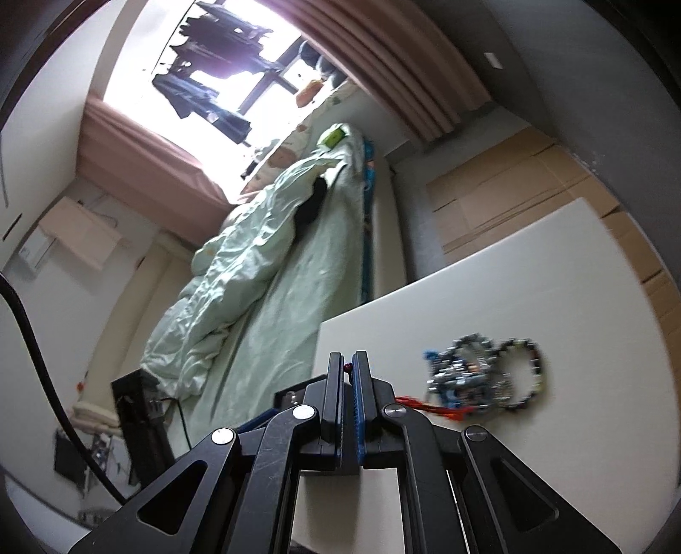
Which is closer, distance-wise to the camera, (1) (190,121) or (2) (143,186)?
(2) (143,186)

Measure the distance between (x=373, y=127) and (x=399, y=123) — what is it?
19.9cm

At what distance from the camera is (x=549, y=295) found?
0.619 ft

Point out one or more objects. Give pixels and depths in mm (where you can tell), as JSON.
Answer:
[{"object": "table", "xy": [553, 298], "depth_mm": 184}, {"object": "brown cardboard floor sheets", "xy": [511, 183], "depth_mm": 796}, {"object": "bright window", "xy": [232, 87]}, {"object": "bed", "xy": [277, 277], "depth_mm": 710}]

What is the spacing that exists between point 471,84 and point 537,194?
836 millimetres

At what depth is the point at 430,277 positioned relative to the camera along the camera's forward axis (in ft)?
1.049

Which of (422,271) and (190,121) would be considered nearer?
(422,271)

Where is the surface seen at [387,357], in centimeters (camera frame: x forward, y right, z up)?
(30.7, 5.2, -7.7)

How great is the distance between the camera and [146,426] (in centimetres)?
13.0

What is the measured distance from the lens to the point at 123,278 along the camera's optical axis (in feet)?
5.644

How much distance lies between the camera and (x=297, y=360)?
1.475 feet

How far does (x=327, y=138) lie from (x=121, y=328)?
83.00 inches

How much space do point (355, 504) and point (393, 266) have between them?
0.677 metres

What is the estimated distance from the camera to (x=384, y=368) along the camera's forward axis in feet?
0.990

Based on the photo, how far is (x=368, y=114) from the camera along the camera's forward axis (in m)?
1.298

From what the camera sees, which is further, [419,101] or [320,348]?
[419,101]

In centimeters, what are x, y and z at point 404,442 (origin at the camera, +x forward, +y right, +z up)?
(6.4, 1.7, -4.2)

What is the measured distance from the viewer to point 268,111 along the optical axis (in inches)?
79.97
